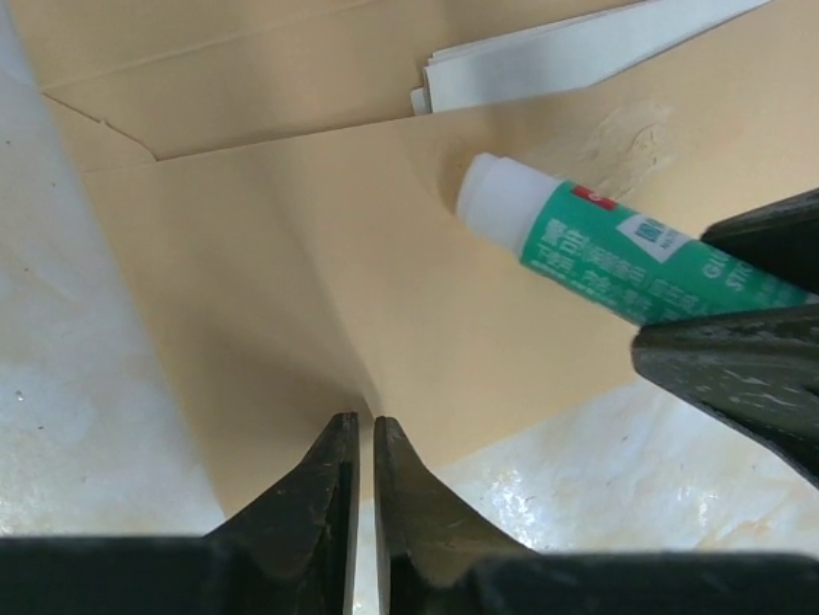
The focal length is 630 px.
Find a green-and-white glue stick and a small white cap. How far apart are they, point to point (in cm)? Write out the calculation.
Green-and-white glue stick: at (610, 253), depth ≈ 11.6 cm
Small white cap: at (507, 189), depth ≈ 12.7 cm
Offset across the image ≈ 2.2 cm
Depth offset = 12.7 − 11.6 = 1.1 cm
Straight-line distance = √(offset across the image² + depth offset²) = √(2.2² + 1.1²) = 2.5 cm
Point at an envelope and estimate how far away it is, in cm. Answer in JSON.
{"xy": [327, 301], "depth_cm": 14.2}
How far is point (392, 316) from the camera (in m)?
0.15
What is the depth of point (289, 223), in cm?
13.3
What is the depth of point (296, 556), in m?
0.07
